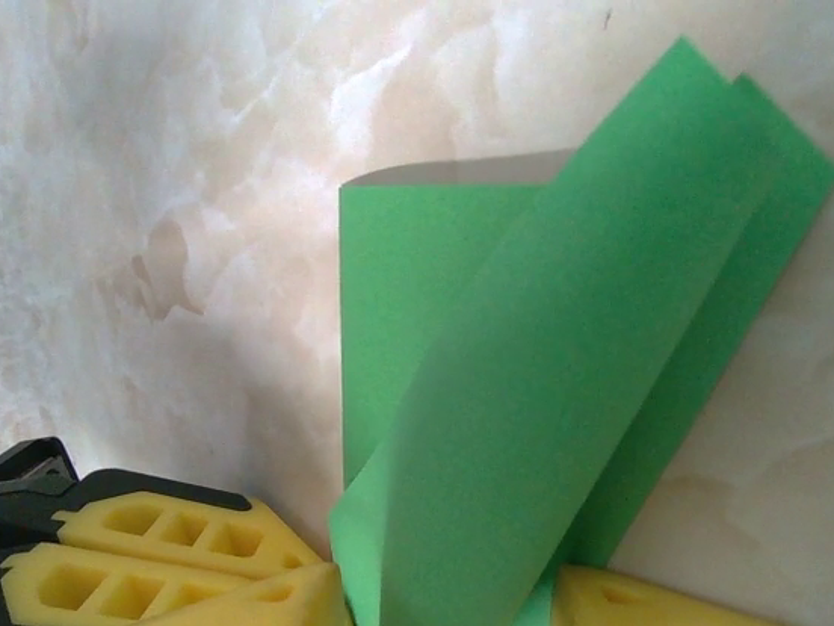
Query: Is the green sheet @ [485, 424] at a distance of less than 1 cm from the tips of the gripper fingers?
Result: no
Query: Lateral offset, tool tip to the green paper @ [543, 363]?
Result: 1.0 cm right
